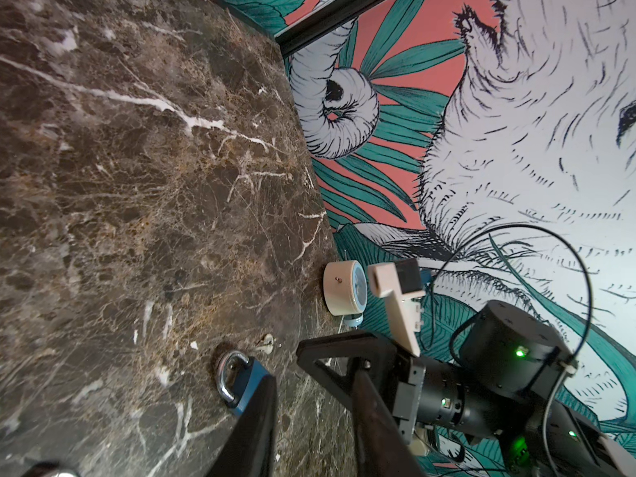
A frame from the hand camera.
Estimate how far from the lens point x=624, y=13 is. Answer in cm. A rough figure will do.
39cm
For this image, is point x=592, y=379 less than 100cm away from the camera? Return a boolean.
True
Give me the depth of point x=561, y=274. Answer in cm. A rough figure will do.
50cm
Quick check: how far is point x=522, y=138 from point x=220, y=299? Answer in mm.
523mm
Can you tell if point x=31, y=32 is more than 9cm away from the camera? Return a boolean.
True
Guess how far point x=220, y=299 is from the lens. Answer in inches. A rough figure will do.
10in
